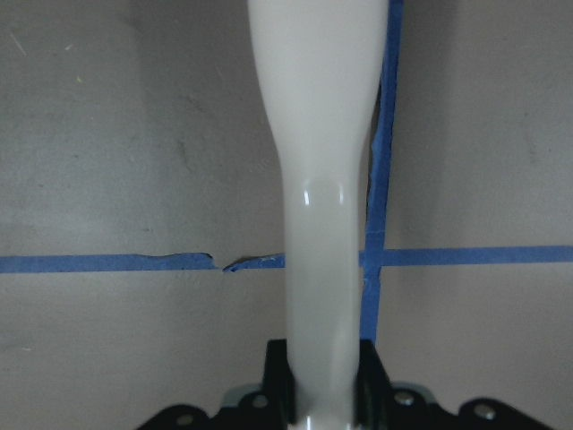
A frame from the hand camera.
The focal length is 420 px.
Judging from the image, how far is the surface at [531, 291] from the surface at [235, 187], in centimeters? 16.9 centimeters.
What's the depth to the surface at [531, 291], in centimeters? 22.6 centimeters.
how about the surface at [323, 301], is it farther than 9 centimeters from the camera Yep.
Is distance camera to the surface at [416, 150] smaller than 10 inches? Yep.
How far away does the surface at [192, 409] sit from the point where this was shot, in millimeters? 109 millimeters.
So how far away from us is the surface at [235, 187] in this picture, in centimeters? 20.0 centimeters.
